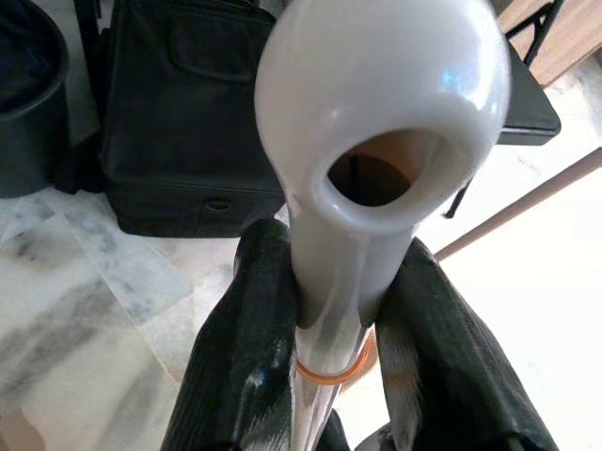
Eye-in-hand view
| the spot at (178,276)/the spot at (393,238) closer to camera | The spot at (393,238). |
| depth of the spot at (170,35) | 70.6 centimetres. |
| the spot at (33,210) z-depth | 72.4 centimetres. |
| the spot at (196,307) camera depth | 76.0 centimetres. |
